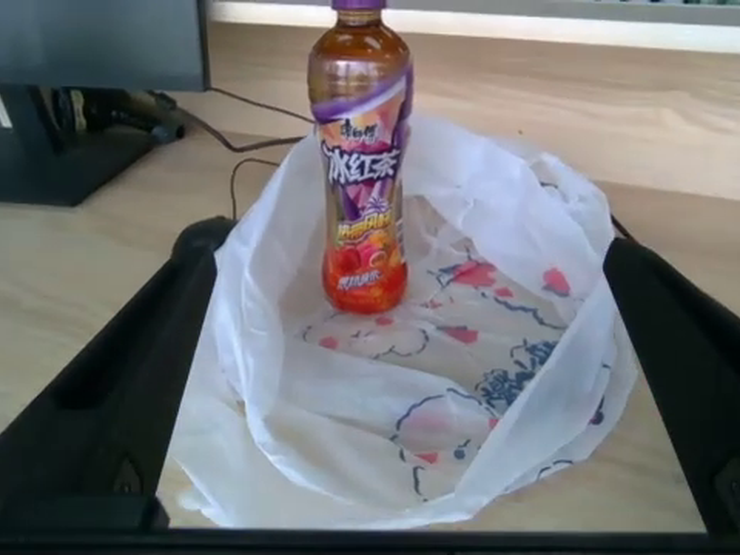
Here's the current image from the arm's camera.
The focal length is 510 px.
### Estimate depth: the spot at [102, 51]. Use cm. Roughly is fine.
51 centimetres

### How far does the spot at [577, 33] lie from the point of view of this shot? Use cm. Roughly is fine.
41 centimetres

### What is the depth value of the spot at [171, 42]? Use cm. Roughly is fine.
49 centimetres

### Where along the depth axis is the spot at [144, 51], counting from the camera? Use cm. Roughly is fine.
50 centimetres

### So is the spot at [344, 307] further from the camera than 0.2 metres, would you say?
yes

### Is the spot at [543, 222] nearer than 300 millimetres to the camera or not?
no

